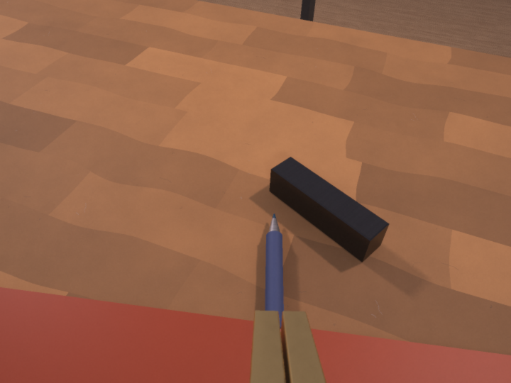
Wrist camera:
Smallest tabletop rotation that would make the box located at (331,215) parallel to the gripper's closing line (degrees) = 47
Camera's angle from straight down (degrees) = 44
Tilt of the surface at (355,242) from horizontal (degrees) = 90
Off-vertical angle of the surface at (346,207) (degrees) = 90
